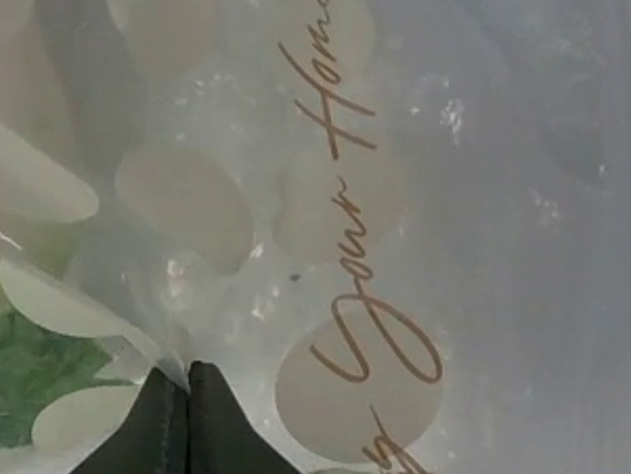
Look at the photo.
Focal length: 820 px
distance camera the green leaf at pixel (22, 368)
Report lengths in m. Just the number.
0.160

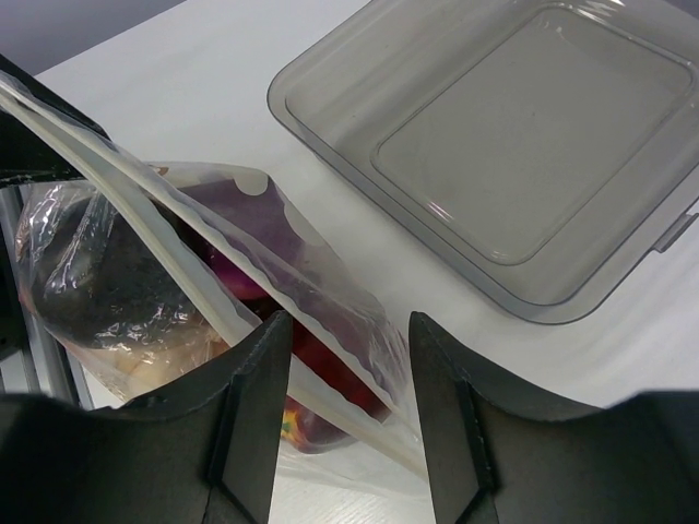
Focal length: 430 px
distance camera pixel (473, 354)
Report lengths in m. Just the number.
0.104

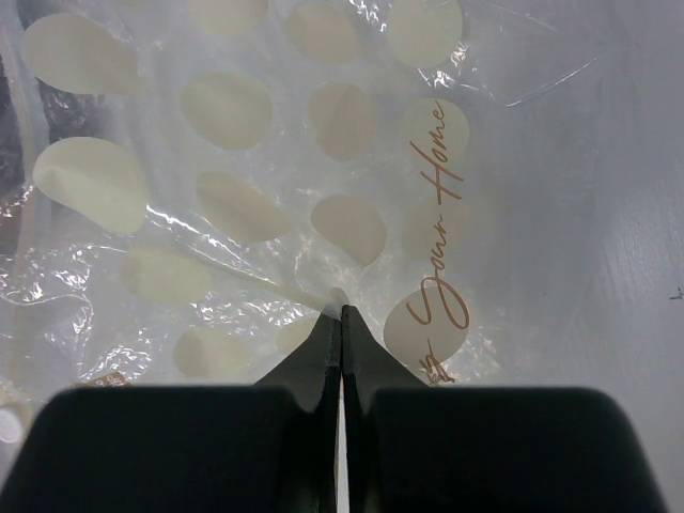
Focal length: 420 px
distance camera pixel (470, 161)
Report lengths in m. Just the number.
0.168

